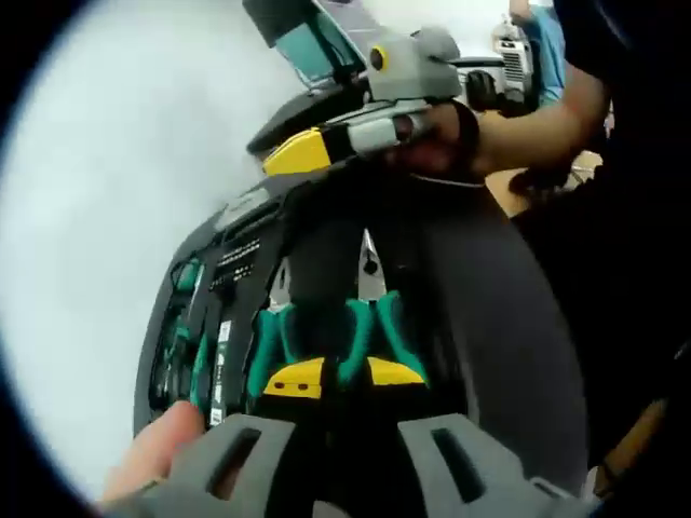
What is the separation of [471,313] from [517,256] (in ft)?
0.165

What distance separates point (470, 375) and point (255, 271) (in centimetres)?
20.3

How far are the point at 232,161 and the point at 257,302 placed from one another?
0.961 m

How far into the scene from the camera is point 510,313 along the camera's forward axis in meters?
0.097

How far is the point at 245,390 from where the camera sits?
137mm

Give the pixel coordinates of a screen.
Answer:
(301, 52)

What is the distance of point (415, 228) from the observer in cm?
16.0

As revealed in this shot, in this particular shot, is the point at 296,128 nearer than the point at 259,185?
No

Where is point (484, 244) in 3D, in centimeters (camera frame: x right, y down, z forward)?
(8.6, -0.9, 12.8)

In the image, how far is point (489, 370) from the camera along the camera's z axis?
8.5cm

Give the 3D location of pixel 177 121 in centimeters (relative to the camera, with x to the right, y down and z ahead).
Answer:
(-66.5, -52.8, 57.1)

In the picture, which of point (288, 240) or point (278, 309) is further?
point (288, 240)

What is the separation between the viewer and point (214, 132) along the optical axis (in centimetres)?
78.0

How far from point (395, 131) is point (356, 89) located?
81.6 centimetres

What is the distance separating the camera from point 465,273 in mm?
123

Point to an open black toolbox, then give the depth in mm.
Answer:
(243,254), 248 mm

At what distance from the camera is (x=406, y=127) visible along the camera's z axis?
0.141m

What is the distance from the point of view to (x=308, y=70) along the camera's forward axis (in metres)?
0.677

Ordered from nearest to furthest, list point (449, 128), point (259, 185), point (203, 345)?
point (449, 128), point (203, 345), point (259, 185)
